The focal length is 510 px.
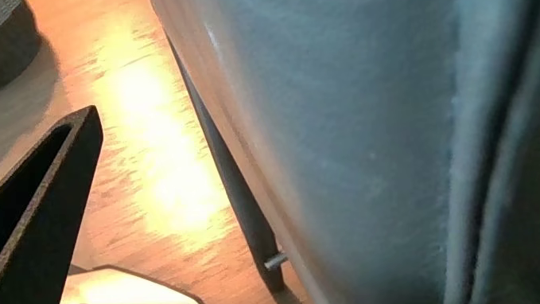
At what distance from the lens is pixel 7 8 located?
126.1cm

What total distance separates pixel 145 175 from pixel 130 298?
17.12 inches

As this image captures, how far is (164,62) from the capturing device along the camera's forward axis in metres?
1.22

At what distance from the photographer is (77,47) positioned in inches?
52.93

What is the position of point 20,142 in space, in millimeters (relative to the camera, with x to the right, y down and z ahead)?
(-573, -21, 1164)

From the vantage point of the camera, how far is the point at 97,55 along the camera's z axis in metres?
1.30

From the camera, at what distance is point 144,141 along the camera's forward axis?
1069 millimetres

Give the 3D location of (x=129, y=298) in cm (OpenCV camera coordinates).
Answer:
(-16.4, 17.0, 59.9)

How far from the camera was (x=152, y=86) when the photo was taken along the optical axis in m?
1.17

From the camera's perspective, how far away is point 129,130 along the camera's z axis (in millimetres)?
1096

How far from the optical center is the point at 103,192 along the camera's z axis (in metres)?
1.01

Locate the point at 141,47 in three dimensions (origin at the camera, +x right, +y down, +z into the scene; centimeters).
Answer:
(-32.1, -26.3, 127.6)

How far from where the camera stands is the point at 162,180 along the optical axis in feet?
3.26
